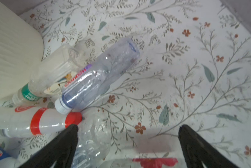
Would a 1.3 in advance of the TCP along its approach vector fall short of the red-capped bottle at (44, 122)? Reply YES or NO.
YES
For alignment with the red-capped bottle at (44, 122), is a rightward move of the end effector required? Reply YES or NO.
NO
